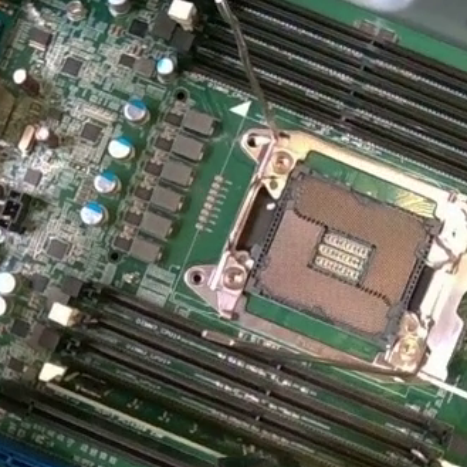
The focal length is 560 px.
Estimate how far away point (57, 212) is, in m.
0.214
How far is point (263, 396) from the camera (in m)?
0.206
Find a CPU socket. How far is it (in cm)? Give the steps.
Position in the image: (347, 249)
Endpoints: (271, 227), (416, 285)
Apparent size = √((416 - 271)² + (285 - 227)²) = 156 px
Physical size ≈ 5.8 cm
Distance from the camera = focal length · physical size / apparent size = 560 · 5.8 / 156 = 20.8 cm
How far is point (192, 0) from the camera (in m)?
0.203
